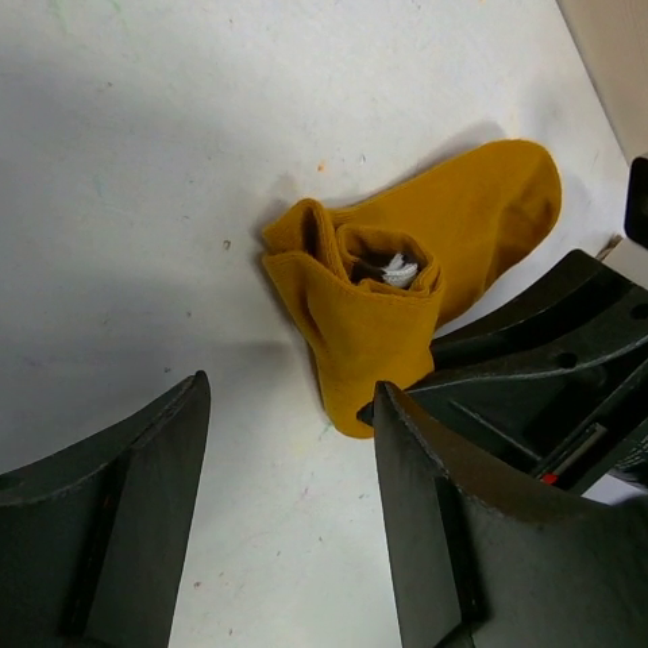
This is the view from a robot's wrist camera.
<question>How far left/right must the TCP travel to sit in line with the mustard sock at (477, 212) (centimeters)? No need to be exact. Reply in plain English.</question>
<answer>It comes to 8cm to the right.</answer>
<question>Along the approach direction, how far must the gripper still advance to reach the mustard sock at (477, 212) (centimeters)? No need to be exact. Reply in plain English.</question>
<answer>Approximately 10cm.</answer>
